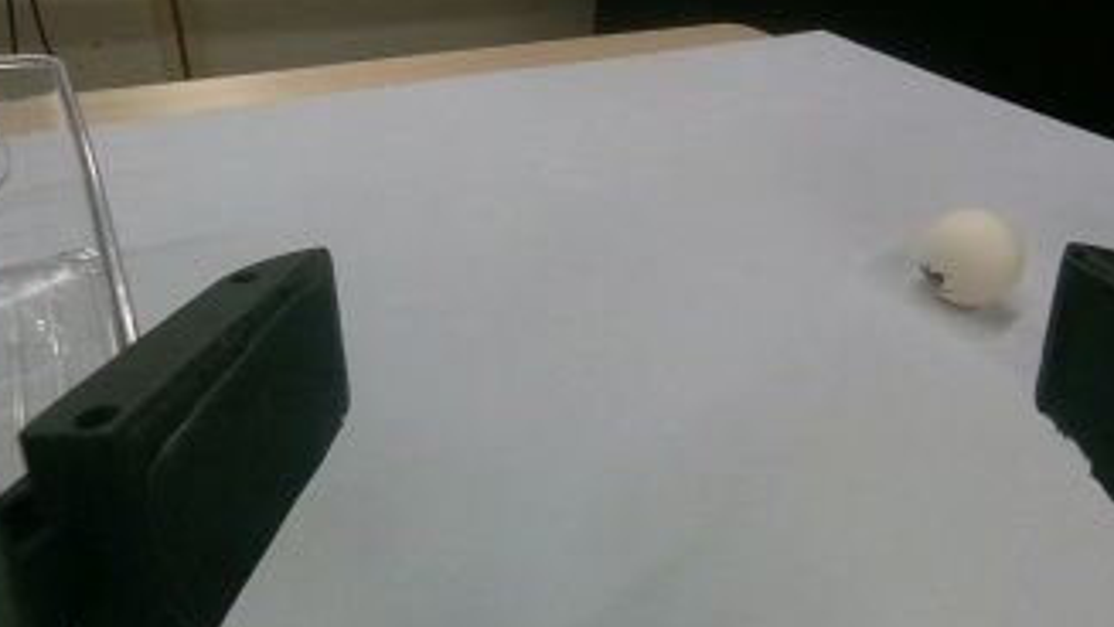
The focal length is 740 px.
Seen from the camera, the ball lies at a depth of 28.7 cm.
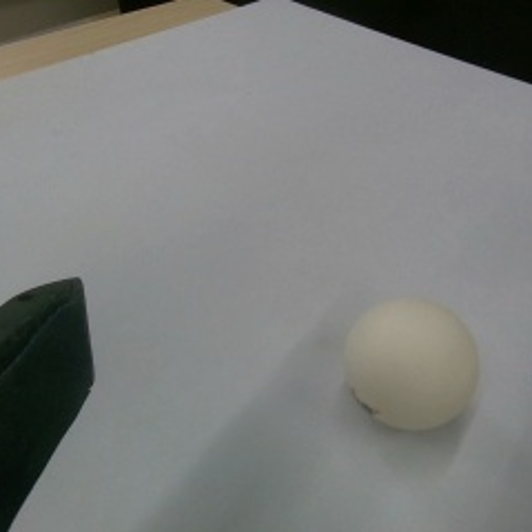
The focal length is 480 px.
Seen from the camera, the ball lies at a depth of 13.3 cm.
